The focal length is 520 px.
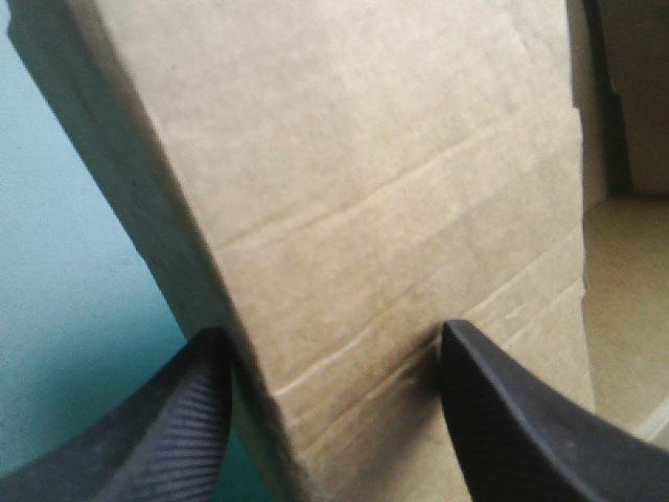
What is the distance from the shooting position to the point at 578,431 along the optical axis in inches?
2.87

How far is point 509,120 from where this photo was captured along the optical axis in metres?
0.13

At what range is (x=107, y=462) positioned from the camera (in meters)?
0.07

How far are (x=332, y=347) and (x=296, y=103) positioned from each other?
0.05 m

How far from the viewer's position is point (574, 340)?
16.5 centimetres

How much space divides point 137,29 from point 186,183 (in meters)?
0.02

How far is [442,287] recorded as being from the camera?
0.404 feet

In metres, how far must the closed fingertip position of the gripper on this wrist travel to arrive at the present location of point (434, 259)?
0.03

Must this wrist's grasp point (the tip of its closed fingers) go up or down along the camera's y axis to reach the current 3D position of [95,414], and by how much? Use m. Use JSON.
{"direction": "down", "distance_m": 0.076}

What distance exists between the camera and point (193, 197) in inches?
3.32

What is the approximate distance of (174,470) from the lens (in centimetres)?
8.1

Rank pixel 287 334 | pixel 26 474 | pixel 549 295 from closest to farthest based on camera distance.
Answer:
pixel 26 474 → pixel 287 334 → pixel 549 295

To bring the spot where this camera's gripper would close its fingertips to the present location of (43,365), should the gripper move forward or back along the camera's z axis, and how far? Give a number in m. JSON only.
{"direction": "forward", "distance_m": 0.174}

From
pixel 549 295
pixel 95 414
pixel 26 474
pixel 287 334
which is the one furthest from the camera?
pixel 95 414

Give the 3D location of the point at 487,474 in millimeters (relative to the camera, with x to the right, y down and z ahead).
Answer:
(27, 43, 91)

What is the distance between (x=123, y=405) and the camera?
84mm

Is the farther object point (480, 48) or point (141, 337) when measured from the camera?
point (141, 337)

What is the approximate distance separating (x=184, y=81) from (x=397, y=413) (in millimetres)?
86

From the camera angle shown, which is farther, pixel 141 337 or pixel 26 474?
pixel 141 337

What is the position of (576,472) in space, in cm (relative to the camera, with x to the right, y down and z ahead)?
(2.9, 2.9, 6.2)

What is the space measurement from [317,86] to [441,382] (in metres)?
0.07

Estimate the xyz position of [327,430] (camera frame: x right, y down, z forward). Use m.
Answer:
(-0.001, 0.043, 0.109)

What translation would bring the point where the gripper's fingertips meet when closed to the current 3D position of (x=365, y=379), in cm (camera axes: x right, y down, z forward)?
(0.6, 0.2, -0.7)

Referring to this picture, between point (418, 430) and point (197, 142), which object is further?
point (418, 430)

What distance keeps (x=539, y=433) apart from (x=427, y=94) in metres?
0.07

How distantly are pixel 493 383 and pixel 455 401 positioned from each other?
0.02 m

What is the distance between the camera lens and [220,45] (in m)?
0.08
